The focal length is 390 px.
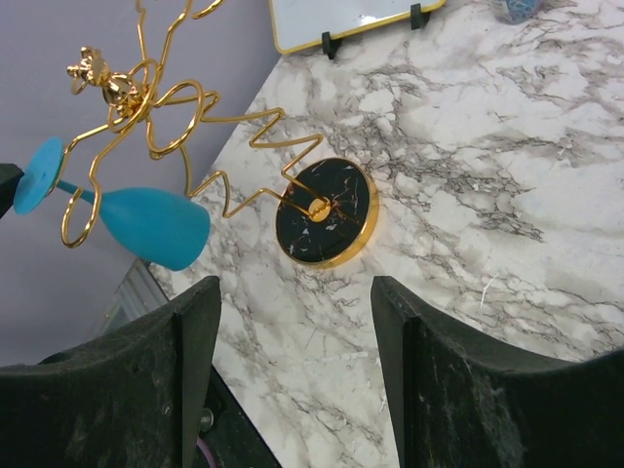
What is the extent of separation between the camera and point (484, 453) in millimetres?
63

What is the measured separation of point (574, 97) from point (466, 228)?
6.83 inches

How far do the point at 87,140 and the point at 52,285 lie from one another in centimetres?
27.6

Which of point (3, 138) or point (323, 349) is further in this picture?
point (3, 138)

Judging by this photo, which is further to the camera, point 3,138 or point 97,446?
point 3,138

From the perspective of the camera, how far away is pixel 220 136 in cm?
74.2

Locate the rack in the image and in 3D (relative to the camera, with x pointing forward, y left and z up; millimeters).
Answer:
(147,108), at (297, 130, 99)

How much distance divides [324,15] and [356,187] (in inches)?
11.99

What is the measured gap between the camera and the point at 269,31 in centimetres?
71.0

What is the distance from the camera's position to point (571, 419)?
43 millimetres

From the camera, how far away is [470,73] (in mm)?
472

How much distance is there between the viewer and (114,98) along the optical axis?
0.968 feet

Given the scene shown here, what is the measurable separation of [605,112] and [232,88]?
0.580 metres

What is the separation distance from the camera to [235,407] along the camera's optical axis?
519 millimetres

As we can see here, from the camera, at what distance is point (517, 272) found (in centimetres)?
37.5

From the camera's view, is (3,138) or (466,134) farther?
(3,138)

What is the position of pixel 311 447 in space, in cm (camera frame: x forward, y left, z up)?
(44.0, 0.3, -24.4)

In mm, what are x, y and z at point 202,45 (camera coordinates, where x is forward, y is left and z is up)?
(649, 190, 324)
